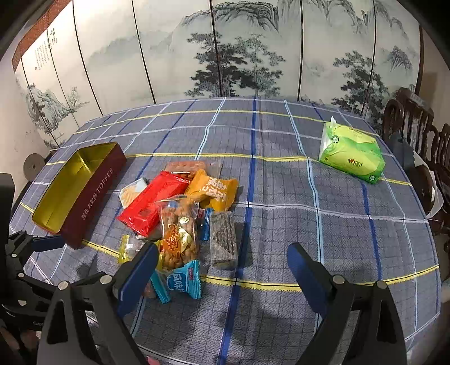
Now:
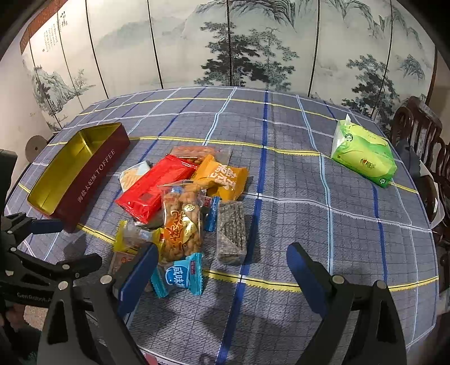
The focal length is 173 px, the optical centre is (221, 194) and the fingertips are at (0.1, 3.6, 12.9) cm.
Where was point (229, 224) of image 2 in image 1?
[221, 232]
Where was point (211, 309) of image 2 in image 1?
[210, 311]
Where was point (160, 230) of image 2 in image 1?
[160, 242]
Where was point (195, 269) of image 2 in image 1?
[193, 275]
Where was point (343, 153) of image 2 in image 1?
[330, 155]
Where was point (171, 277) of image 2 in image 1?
[172, 283]
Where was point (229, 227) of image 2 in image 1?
[221, 236]
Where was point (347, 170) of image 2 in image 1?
[335, 170]
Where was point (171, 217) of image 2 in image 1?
[168, 229]
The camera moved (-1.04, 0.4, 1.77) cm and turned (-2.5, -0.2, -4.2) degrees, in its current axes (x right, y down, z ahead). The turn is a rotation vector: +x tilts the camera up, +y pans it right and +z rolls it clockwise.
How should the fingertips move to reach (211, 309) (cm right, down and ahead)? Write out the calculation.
Same point in image 1: (210, 311)
Lens distortion: too large to triangulate
Estimated depth ≈ 14.3 cm
Right of the camera ≈ -1.0 cm
Down from the camera ≈ 11.4 cm
From the fingertips = (right, down, depth) - fingertips = (-1.0, 11.4, 14.3) - (0.1, 3.6, 12.9) = (-1.1, 7.8, 1.4) cm
If I closed now, would that point be between the fingertips? no
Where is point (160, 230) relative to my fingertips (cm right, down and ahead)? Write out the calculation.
Same point in image 1: (160, 242)
Lens distortion: small
Corrected for the turn = (160, 242) rotated by (2.5, 0.2, 4.2) degrees = (158, 229)
Disparity in x = 158 - 160 = -2 px, too small to triangulate
Estimated depth ≈ 18.2 cm
Right of the camera ≈ -6.8 cm
Down from the camera ≈ 4.0 cm
From the fingertips = (right, down, depth) - fingertips = (-6.8, 4.0, 18.2) - (0.1, 3.6, 12.9) = (-6.9, 0.4, 5.3) cm
If I closed now, would that point be between the fingertips? no
